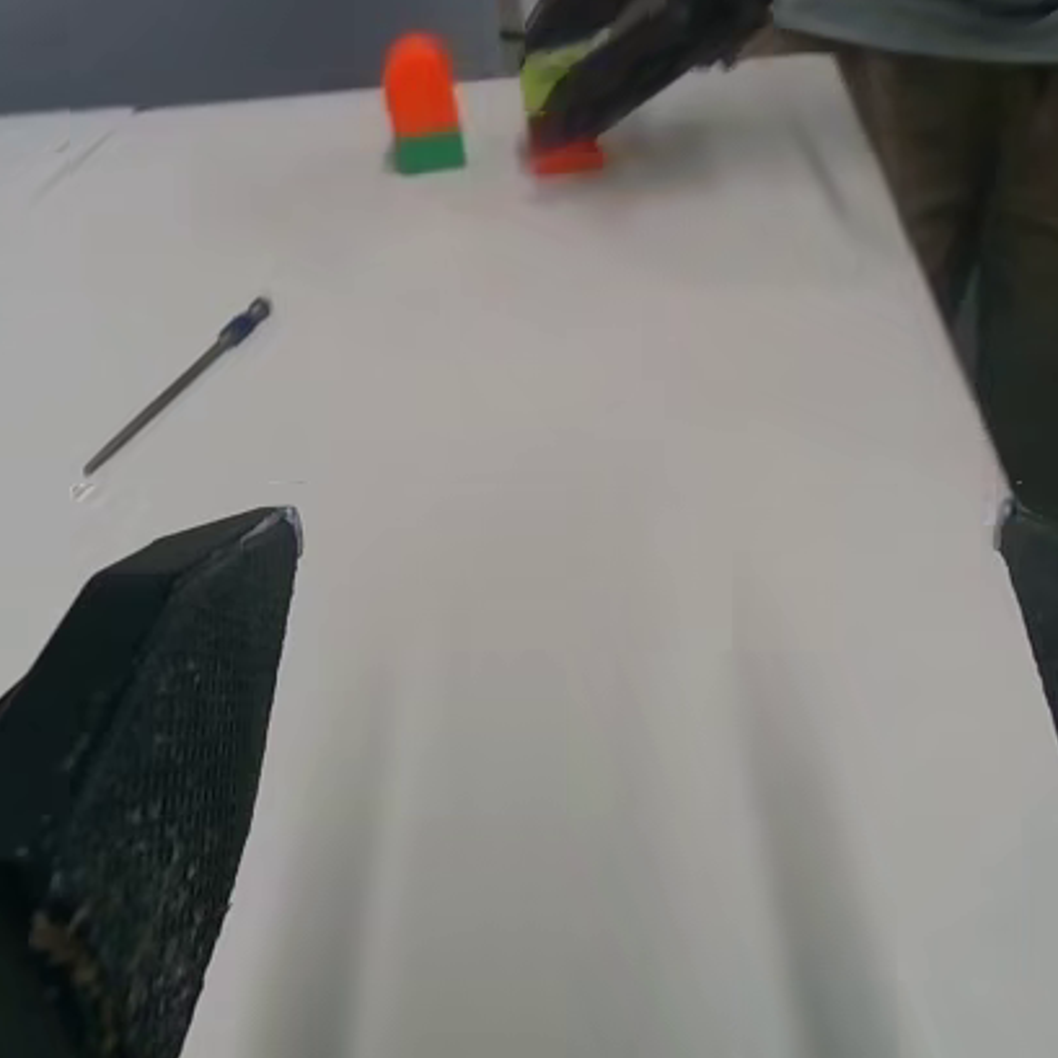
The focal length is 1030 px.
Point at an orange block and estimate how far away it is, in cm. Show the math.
Location: (420, 94)
Edges: (410, 34), (427, 136)
Apparent span = √((427 - 410)² + (136 - 34)²) = 103 px
True span ≈ 4.4 cm
Depth = focal length × true span / apparent span = 1030 × 4.4 / 103 = 44.0 cm
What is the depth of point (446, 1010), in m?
0.173
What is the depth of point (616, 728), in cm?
21.7
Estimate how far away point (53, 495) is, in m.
0.306
